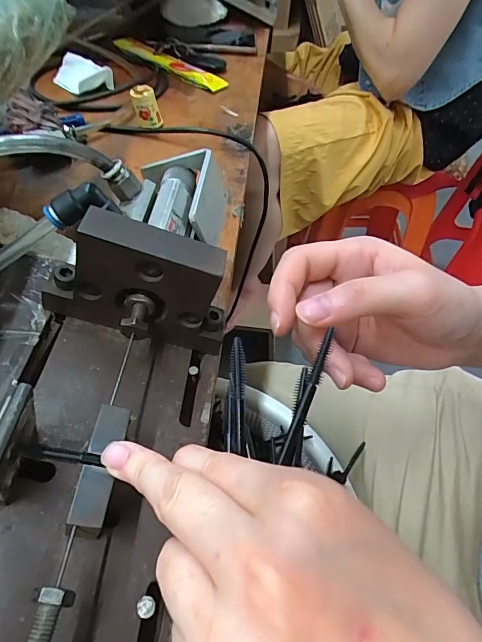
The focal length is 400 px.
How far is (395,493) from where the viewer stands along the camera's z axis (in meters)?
0.365

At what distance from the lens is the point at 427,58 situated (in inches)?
24.39

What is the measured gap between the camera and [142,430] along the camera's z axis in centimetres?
21.3

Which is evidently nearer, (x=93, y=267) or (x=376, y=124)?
(x=93, y=267)

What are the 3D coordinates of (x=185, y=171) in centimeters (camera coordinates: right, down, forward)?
(-3.9, -10.5, 28.4)

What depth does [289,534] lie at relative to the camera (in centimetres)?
9.9

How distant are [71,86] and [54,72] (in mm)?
40

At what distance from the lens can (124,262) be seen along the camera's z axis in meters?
0.196

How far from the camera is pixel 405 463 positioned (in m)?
0.378

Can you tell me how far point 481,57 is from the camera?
658 millimetres

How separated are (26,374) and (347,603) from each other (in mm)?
182

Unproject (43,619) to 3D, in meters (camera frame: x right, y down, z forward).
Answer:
(-0.066, 0.100, 0.135)

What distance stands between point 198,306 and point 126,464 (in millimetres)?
89

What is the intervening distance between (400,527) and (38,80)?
66.1 cm

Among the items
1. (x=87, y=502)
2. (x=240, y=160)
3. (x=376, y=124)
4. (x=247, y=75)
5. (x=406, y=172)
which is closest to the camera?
(x=87, y=502)

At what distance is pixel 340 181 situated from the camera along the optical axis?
0.729 metres

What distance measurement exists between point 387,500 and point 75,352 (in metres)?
0.301

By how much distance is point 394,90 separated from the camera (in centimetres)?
67.8

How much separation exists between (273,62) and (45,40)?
908mm

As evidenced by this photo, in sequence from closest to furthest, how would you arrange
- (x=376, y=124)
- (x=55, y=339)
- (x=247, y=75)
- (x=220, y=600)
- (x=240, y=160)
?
1. (x=220, y=600)
2. (x=55, y=339)
3. (x=240, y=160)
4. (x=247, y=75)
5. (x=376, y=124)

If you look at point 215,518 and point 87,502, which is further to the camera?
point 87,502

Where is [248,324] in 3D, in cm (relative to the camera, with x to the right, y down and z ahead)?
(1.9, 0.8, 97.3)

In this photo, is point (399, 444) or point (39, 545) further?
point (399, 444)
